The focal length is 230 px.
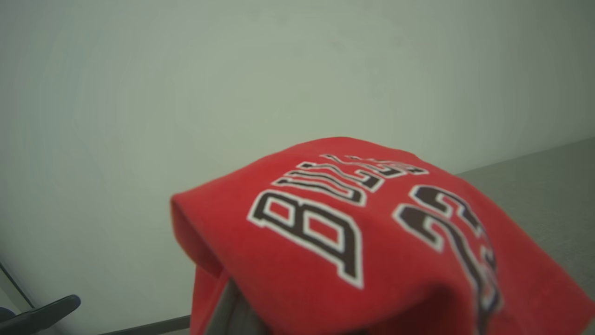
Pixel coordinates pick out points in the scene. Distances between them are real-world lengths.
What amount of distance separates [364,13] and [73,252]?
40.04 inches

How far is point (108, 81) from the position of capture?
20.05 inches

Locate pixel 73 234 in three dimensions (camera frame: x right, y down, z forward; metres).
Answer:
(-0.653, 0.143, 0.631)

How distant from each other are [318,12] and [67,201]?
808mm

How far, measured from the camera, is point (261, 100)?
547mm

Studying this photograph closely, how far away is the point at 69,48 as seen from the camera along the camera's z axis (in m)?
0.477

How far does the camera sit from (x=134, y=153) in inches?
22.45

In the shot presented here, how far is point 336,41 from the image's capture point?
51.1 centimetres

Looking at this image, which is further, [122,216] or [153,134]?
[122,216]

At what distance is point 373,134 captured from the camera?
58.9cm

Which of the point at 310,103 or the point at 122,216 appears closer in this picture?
the point at 310,103

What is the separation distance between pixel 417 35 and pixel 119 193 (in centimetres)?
84.3

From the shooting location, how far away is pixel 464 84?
547 mm

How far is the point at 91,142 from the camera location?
55.2 cm

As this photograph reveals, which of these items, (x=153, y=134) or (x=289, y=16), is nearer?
(x=289, y=16)

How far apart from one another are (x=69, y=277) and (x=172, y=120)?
24.63 inches

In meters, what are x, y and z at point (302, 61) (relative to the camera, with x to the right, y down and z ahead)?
(0.010, -0.284, 0.523)
